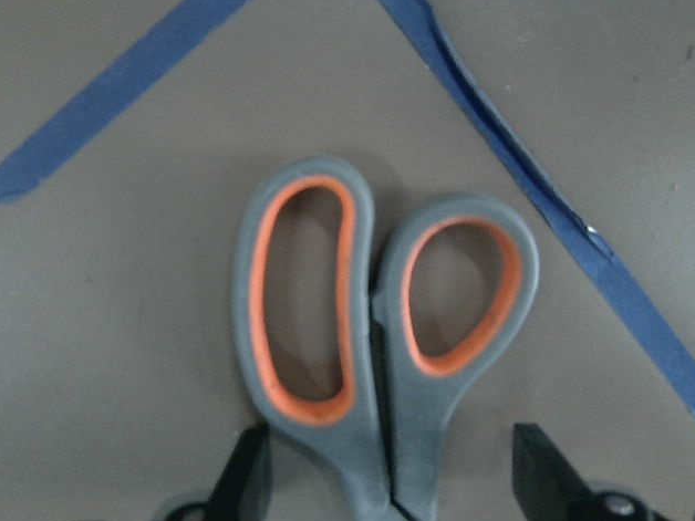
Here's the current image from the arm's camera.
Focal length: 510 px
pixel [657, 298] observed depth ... 14.6 cm
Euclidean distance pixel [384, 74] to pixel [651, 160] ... 7.7 cm
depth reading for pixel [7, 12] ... 12.2 cm
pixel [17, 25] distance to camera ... 12.2 cm
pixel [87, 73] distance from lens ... 12.5 cm
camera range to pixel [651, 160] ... 14.0 cm
